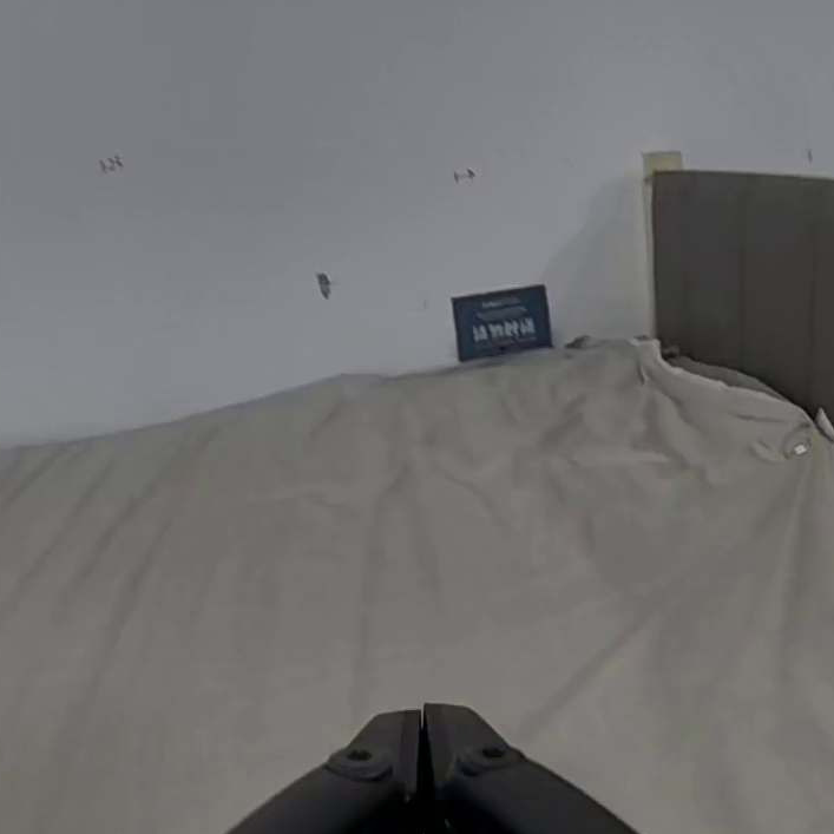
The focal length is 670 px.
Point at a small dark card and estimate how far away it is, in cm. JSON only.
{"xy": [501, 319], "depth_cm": 121.6}
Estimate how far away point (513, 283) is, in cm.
119.6
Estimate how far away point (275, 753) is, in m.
0.422
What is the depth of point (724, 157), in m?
1.157
